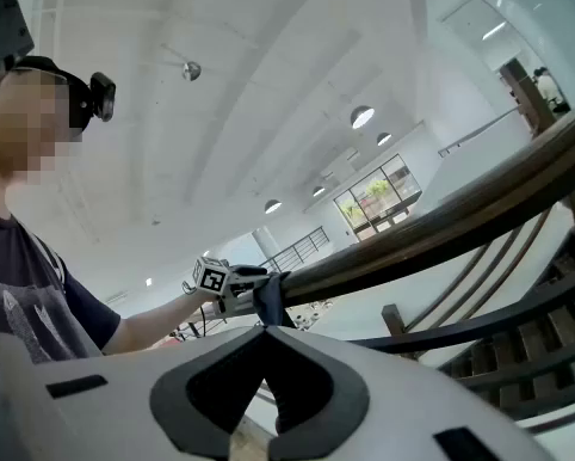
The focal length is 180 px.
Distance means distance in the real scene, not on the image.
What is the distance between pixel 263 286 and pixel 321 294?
0.171m

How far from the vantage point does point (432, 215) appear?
0.221m

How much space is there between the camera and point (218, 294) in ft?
1.284

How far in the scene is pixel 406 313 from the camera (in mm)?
1658

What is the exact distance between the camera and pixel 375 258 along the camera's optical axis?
0.285 metres

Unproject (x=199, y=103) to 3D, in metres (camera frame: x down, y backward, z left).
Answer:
(-1.987, -2.291, 1.296)

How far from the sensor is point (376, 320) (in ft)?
6.187

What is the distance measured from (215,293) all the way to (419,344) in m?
0.457

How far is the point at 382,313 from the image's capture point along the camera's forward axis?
1762mm

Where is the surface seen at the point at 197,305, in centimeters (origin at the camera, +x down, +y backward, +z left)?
(19.7, -41.8, 23.6)

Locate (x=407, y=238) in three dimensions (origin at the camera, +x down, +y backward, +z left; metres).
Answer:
(0.010, -0.248, -0.179)

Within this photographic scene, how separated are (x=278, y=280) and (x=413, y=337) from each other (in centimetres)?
34.0

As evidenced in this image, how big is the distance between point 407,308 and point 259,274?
1.904 metres

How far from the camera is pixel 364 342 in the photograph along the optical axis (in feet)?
1.255

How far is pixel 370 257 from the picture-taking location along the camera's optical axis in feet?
0.955

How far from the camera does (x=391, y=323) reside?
1.690 m
